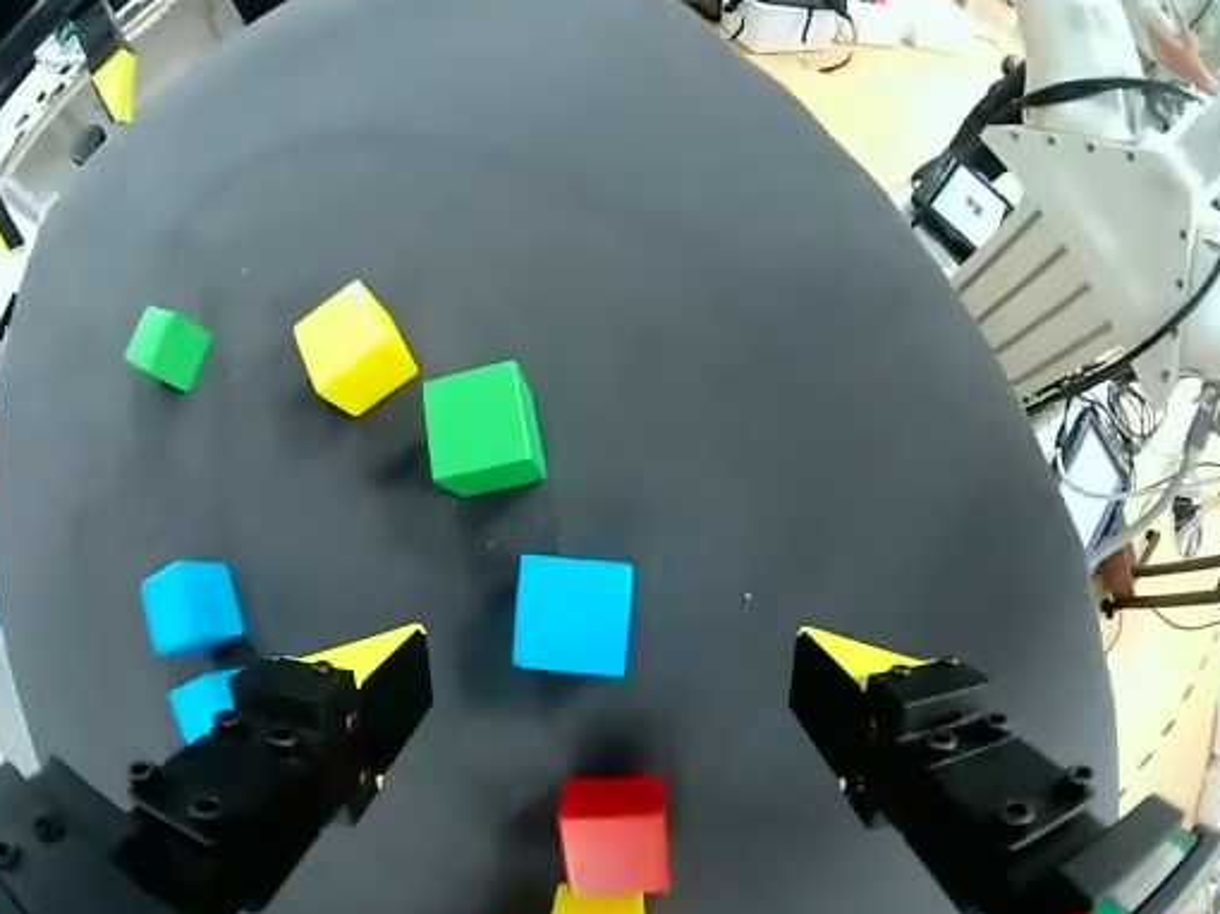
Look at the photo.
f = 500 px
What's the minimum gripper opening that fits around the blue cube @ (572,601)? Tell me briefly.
Around 30 mm across.
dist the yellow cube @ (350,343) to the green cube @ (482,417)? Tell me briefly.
Straight line: 55 mm.
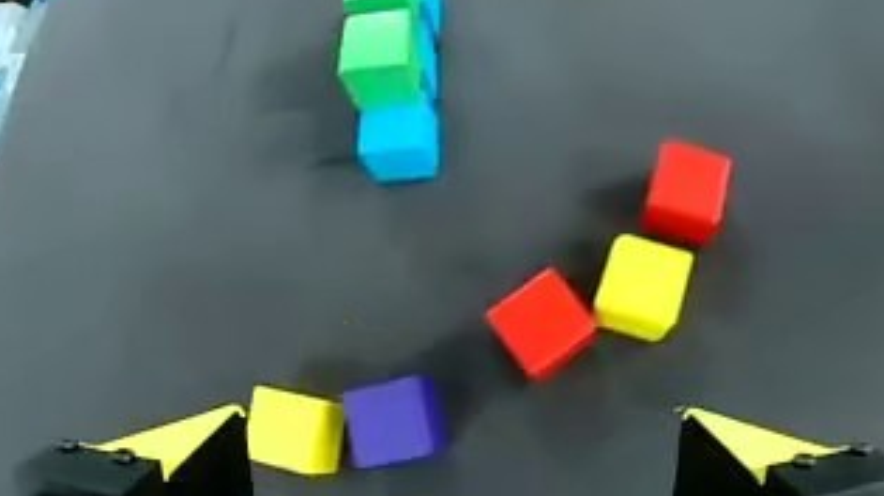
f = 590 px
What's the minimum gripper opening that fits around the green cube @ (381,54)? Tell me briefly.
Around 34 mm across.
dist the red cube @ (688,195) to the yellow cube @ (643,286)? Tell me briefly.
Straight line: 42 mm.
